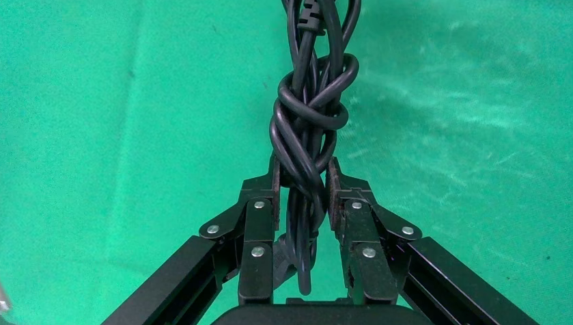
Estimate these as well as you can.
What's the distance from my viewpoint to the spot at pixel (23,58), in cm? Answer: It's roughly 24.2cm from the lens.
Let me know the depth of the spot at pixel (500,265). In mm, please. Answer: About 214mm from the camera.
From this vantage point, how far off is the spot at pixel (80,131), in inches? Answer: Depth: 9.7in.
